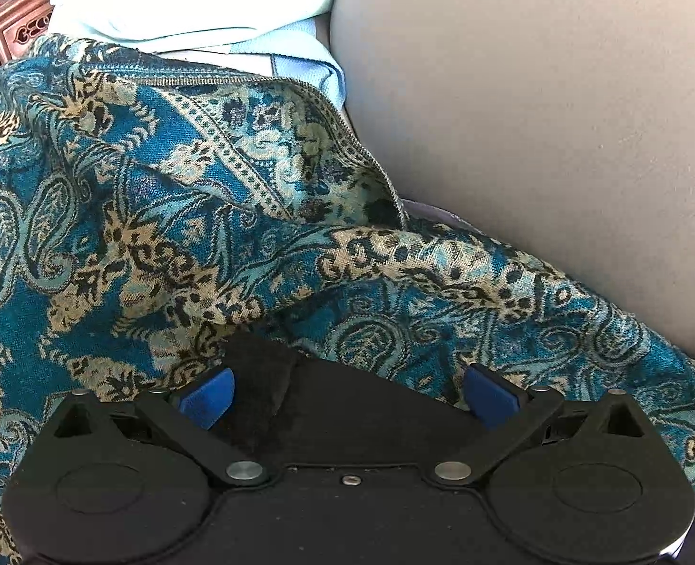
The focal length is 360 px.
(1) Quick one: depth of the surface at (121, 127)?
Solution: Maybe 128 mm.
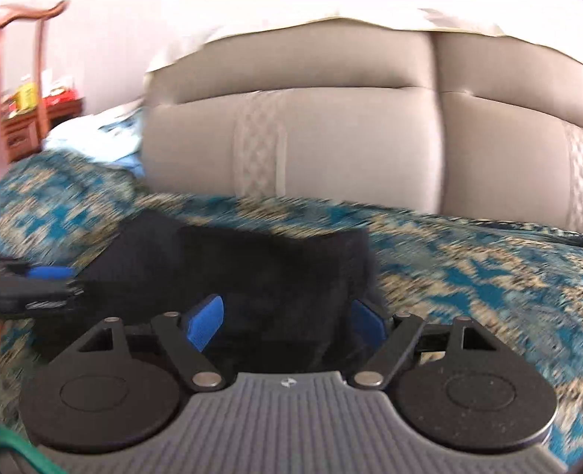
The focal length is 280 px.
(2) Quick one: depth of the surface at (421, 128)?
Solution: Maybe 411 mm.
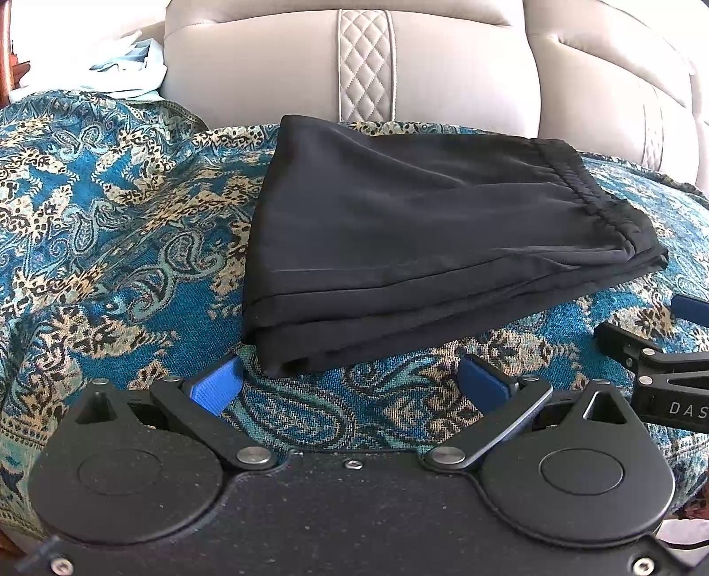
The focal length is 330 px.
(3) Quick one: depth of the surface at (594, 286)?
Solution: Maybe 174 mm.
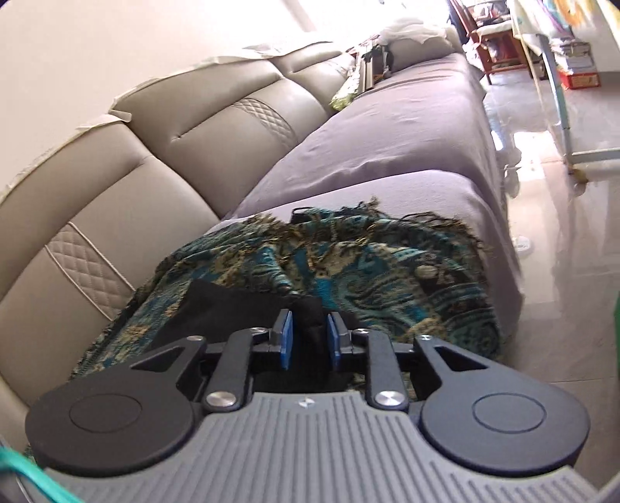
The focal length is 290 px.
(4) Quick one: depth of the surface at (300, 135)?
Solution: Maybe 860 mm.
